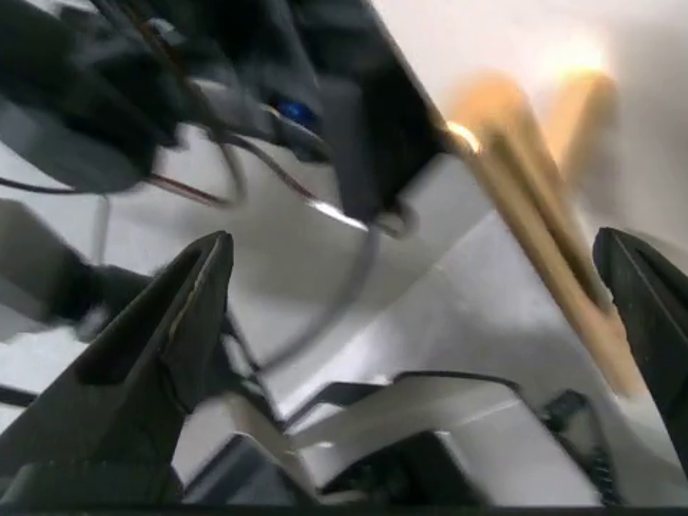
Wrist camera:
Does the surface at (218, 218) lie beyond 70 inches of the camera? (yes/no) No.
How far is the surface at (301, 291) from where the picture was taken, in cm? 84.1 centimeters.
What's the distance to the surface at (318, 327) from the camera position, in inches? 36.2 inches.
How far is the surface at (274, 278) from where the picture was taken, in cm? 80.0 centimeters.
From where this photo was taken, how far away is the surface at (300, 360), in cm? 96.9 centimeters.
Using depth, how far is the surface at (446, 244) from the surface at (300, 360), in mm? 377 millimeters.
